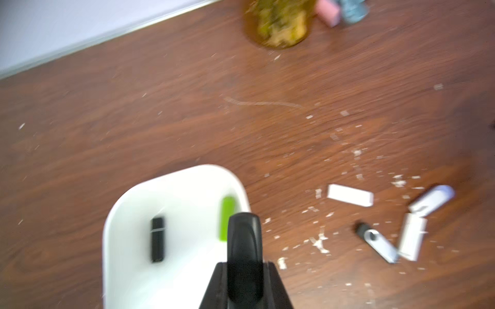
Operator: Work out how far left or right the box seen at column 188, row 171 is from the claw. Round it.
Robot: 7 cm left.
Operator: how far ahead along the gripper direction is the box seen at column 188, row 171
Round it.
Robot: About 13 cm.
